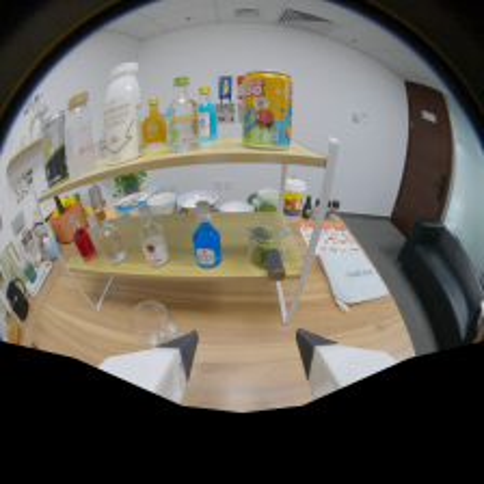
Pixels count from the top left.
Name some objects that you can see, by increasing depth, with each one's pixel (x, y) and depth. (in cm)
clear glass bottle: [182, 115]; 15.9 cm
yellow beverage can: [266, 122]; 16.0 cm
blue liquid bottle: [208, 130]; 25.2 cm
clear glass bottle: [152, 240]; 25.2 cm
blue liquid bottle: [206, 240]; 25.2 cm
amber liquid bottle: [154, 128]; 25.6 cm
glass pot with handle: [269, 240]; 25.6 cm
clear glass bottle: [111, 245]; 25.7 cm
clear drinking glass: [152, 323]; 28.2 cm
two-tier wooden shelf rack: [178, 230]; 36.9 cm
white cloth bag: [353, 279]; 43.8 cm
clear glass bottle: [96, 197]; 60.3 cm

